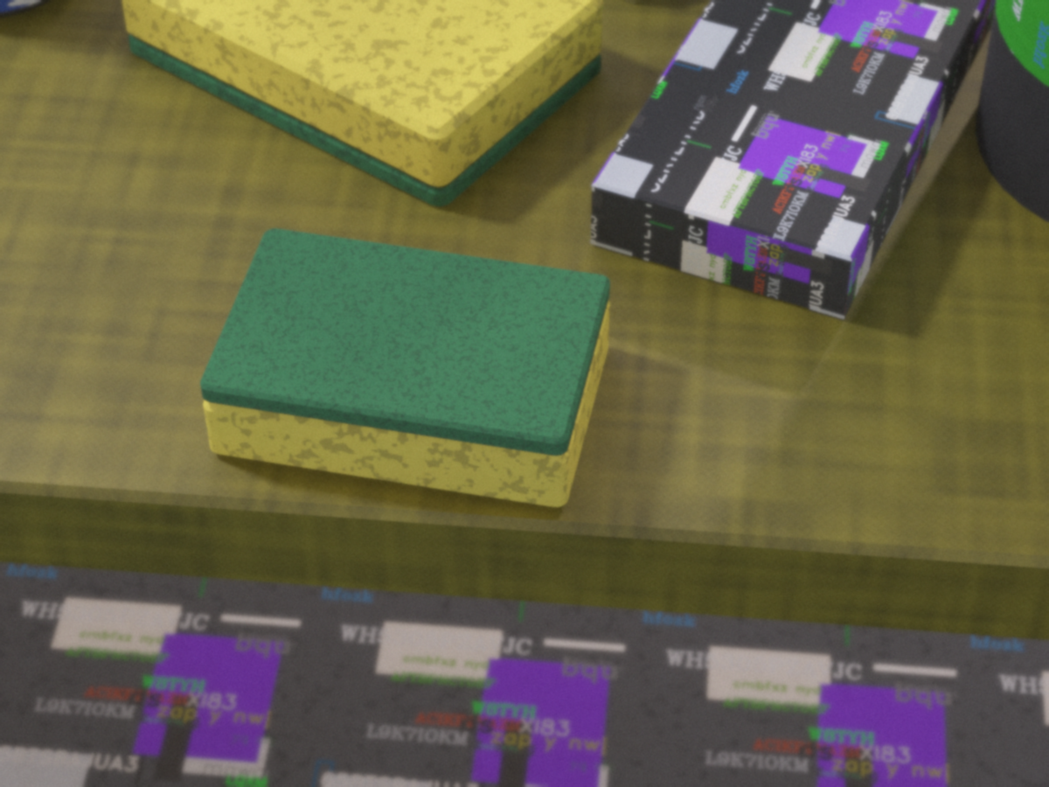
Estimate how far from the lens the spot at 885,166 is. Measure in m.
0.576m.

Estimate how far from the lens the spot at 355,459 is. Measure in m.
0.528m.

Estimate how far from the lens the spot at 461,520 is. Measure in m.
0.527m.

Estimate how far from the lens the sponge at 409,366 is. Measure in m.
0.525m.

